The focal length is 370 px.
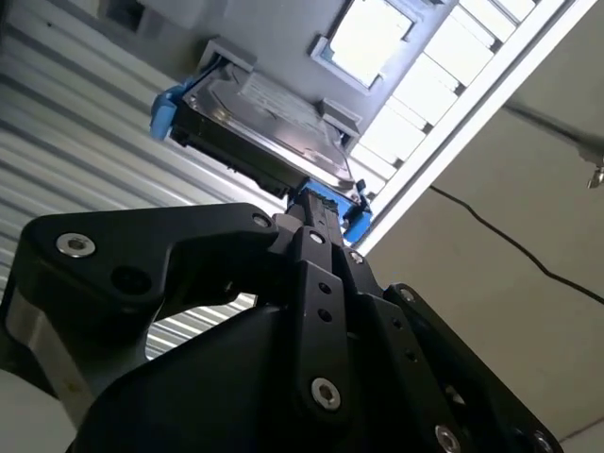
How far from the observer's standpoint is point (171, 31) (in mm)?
278

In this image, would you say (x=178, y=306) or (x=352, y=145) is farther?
(x=352, y=145)

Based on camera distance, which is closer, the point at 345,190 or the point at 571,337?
the point at 345,190

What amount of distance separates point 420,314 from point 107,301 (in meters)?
0.08

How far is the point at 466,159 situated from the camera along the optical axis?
114.2 centimetres

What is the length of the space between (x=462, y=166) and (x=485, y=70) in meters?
0.92

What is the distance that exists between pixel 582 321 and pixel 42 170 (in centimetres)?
193.0

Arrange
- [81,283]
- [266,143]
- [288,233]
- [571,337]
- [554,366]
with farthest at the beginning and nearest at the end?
[554,366]
[571,337]
[266,143]
[288,233]
[81,283]

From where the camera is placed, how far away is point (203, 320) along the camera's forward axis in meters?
0.45

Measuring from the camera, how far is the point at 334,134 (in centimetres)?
26.3

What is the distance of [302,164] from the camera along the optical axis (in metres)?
0.18

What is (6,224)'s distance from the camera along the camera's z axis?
37.2 centimetres

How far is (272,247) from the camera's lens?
0.348 ft

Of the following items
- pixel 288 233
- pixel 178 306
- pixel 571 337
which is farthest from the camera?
pixel 571 337

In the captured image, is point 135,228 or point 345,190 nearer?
point 135,228

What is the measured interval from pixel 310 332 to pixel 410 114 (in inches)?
11.43

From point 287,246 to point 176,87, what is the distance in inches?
4.41

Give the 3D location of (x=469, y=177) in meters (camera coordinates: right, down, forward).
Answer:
(0.530, -0.165, 1.178)

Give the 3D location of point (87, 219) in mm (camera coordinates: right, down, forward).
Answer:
(-44, -2, 76)

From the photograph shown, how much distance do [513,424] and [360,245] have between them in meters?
0.32

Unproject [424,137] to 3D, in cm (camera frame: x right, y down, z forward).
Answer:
(10.9, -8.3, 33.4)

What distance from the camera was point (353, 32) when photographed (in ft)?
0.88

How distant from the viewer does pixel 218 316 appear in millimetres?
448
